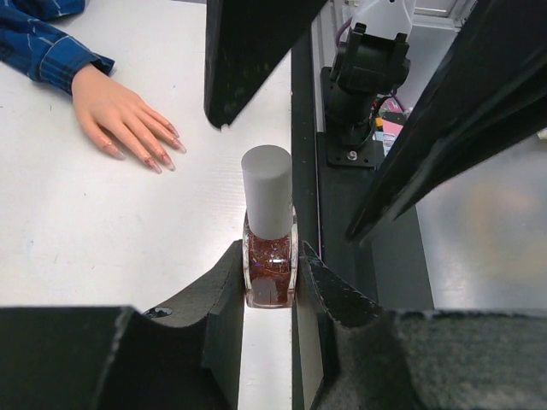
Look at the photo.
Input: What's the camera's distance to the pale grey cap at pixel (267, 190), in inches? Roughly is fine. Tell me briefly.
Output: Looks like 4 inches.
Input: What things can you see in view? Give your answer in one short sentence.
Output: I can see black gripper parts, a small bottle of brownish-red contents with a pale cap, a mannequin-like hand with a blue plaid sleeve, a white tabletop and some black equipment.
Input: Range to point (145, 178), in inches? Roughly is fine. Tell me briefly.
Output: Maybe 17 inches.
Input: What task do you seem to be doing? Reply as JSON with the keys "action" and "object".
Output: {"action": "gripping", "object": "small bottle"}
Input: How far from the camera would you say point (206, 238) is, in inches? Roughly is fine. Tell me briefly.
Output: Approximately 16 inches.
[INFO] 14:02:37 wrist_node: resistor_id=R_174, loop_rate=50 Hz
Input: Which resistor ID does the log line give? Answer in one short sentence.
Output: The log line gives the resistor ID as R_174.
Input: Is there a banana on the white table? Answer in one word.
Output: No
